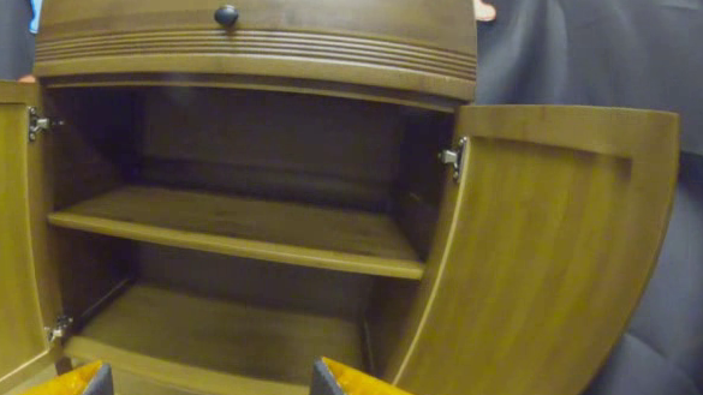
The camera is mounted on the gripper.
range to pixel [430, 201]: 52.9cm
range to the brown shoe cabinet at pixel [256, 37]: 38.6cm
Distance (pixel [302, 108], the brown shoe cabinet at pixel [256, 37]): 38.6cm
